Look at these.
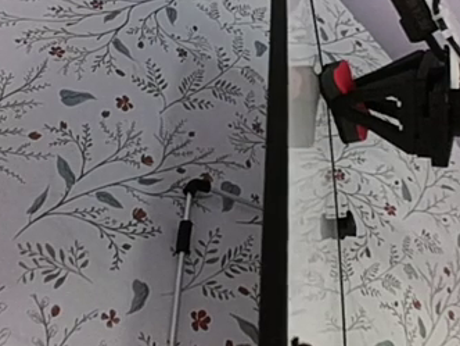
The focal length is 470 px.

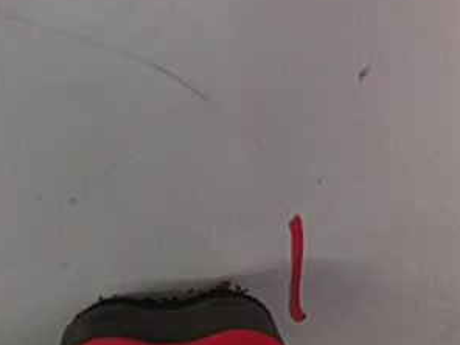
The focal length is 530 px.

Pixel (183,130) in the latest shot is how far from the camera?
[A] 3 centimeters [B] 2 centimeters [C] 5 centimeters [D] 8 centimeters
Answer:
[D]
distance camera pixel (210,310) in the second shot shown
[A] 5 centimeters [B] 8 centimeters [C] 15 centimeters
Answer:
[B]
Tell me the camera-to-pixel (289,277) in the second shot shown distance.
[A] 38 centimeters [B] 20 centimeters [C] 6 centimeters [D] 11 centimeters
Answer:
[D]
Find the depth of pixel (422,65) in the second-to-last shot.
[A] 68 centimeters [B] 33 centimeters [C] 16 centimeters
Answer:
[B]
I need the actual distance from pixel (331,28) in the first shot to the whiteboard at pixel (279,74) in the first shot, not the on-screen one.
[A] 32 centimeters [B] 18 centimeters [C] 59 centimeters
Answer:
[C]
